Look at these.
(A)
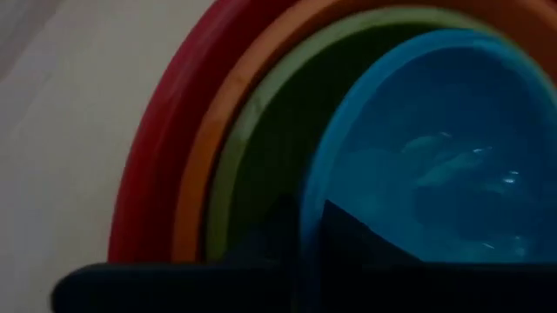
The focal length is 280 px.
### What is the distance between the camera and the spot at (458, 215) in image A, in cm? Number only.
14.0

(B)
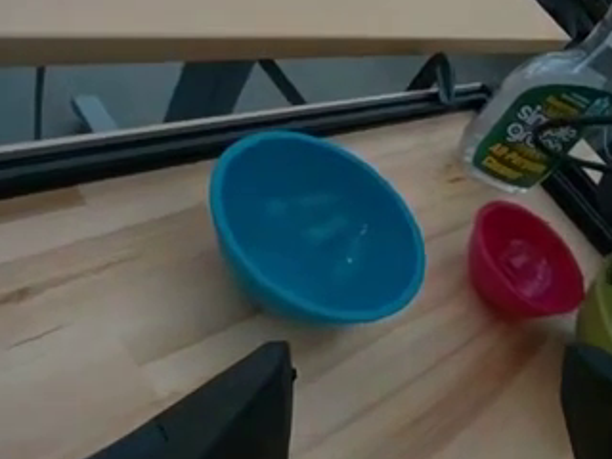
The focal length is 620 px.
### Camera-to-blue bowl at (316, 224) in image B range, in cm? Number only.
46.3

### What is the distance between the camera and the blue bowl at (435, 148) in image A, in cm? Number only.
13.7

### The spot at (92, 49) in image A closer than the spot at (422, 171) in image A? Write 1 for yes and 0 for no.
0

